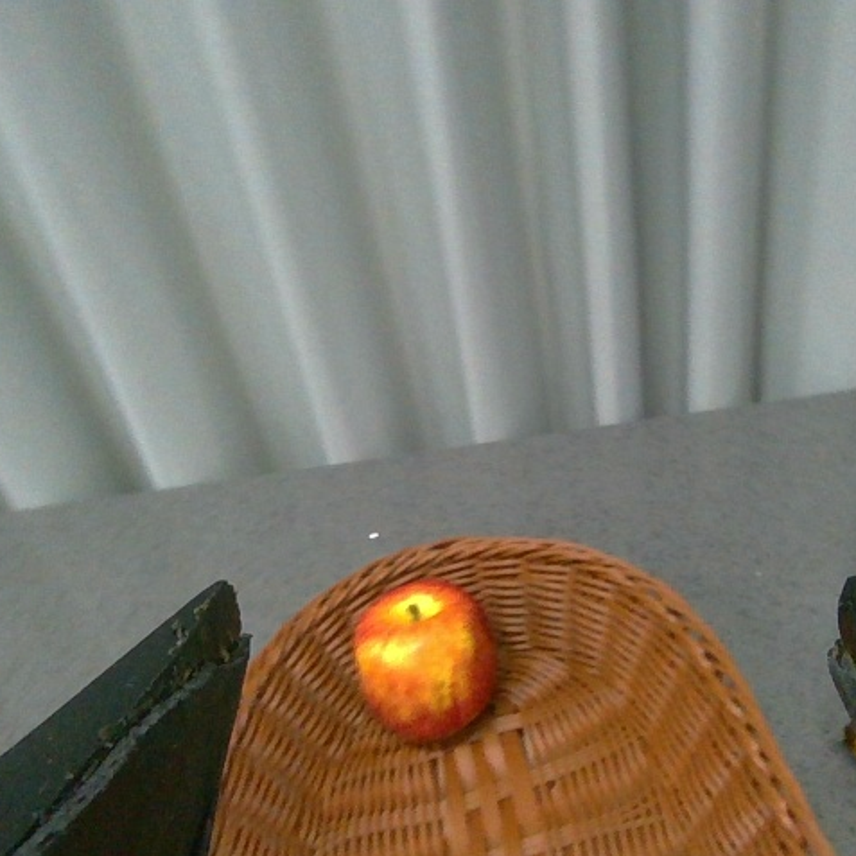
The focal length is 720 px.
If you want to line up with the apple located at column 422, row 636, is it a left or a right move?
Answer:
Left
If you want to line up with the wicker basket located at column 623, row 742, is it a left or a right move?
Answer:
Right
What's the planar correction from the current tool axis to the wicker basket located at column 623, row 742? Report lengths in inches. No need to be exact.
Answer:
3 inches to the right / 9 inches down
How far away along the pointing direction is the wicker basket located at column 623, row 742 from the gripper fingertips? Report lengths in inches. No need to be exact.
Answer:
6 inches
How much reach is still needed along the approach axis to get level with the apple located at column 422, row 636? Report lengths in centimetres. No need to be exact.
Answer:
16 centimetres
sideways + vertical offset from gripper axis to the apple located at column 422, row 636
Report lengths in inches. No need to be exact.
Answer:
1 inch to the left / 7 inches down
